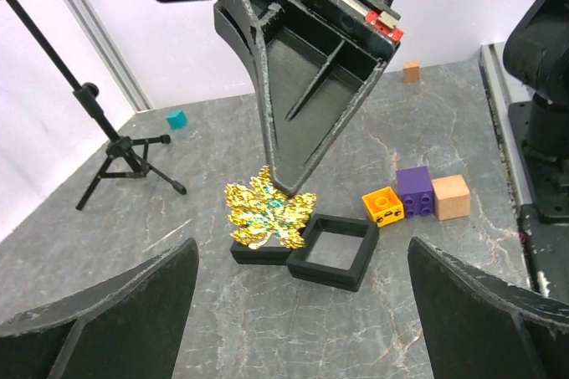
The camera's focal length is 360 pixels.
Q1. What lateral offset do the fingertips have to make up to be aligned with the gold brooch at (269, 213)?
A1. Left 16 mm

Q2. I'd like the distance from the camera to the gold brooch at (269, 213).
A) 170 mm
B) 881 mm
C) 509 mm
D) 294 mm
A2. A)

